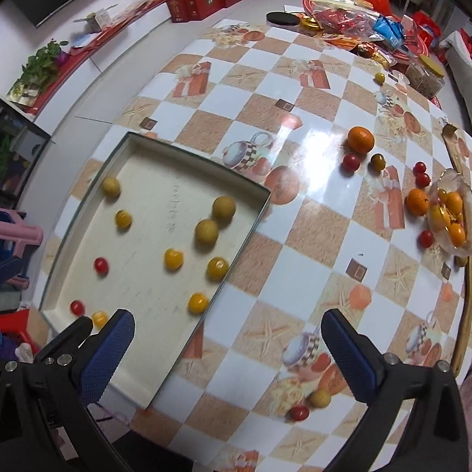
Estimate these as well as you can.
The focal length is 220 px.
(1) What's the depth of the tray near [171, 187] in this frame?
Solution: 10.4 inches
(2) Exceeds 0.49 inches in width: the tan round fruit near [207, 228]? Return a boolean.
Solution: True
